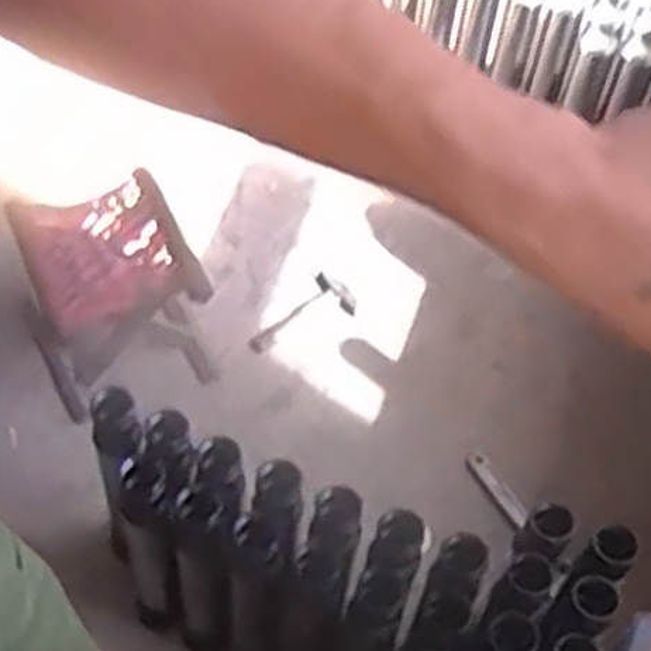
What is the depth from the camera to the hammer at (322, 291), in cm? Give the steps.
Edge pixels: (258, 354), (336, 279)
Physical size across the line of sight ≈ 18.9 cm
Size in pixels = √((336 - 258)² + (354 - 279)²) = 108 px
Focal length ≈ 1060 px
Distance from the camera = focal length · physical size / size in pixels = 1060 · 18.9 / 108 = 185.5 cm
